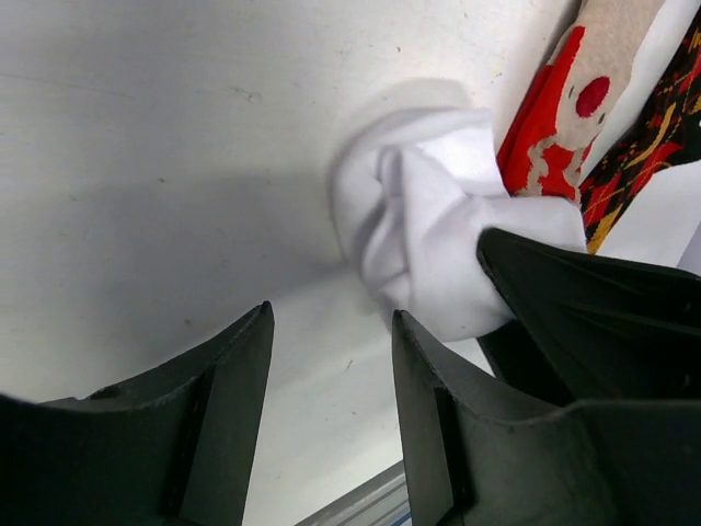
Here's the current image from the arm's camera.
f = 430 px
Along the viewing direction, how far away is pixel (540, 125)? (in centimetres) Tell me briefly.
The distance from the camera to pixel (540, 125) is 20.7 centimetres.
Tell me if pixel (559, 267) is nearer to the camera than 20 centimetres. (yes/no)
yes
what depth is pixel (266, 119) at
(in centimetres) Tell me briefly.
Measured from the camera, pixel (266, 119) is 13.3 centimetres away.
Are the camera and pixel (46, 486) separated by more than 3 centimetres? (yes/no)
yes
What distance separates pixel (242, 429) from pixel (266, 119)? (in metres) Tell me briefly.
From pixel (242, 429) to pixel (266, 119) it is 0.090 metres.
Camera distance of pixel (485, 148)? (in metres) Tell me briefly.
In camera coordinates, pixel (485, 148) has a depth of 0.183 metres.
